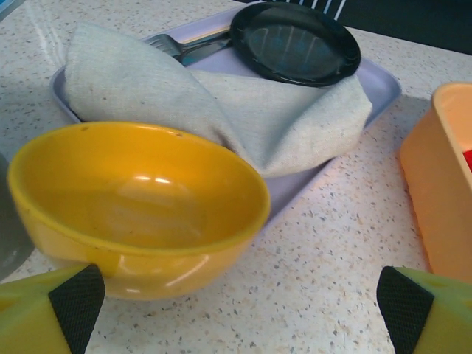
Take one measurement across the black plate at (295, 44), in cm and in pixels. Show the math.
True span ≈ 14.9 cm
Edges: (228, 34), (360, 54)
Span in the image = sqrt((360 - 228)^2 + (54 - 34)^2) = 134 px
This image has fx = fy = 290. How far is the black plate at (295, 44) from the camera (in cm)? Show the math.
Depth = focal length * true span / span in the image = 290 * 14.9 / 134 = 32.2 cm
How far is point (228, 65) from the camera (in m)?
0.305
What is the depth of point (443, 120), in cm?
20.9
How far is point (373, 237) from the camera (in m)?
0.220
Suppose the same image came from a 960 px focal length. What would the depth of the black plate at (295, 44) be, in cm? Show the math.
Depth = focal length * true span / span in the image = 960 * 14.9 / 134 = 106.7 cm
